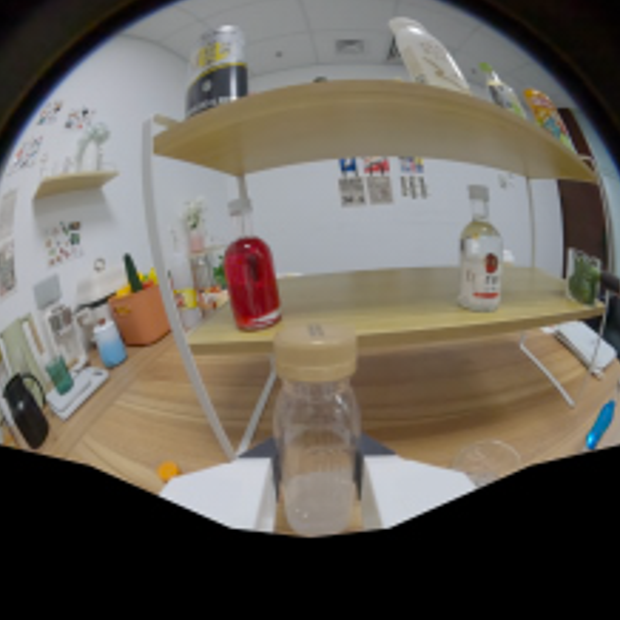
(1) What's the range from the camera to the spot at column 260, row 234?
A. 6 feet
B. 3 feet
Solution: A.
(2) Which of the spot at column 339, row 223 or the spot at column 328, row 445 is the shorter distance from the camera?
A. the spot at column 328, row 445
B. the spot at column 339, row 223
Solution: A.
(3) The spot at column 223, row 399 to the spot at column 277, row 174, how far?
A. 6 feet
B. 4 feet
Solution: A.
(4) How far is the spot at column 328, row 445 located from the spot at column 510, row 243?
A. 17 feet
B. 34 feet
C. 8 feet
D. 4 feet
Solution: C.
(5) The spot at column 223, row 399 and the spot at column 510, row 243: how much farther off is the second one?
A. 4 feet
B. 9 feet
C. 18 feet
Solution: A.
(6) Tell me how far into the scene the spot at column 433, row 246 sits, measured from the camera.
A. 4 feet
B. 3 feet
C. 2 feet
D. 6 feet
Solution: D.
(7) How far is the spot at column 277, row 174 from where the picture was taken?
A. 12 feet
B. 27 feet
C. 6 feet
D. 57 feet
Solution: C.
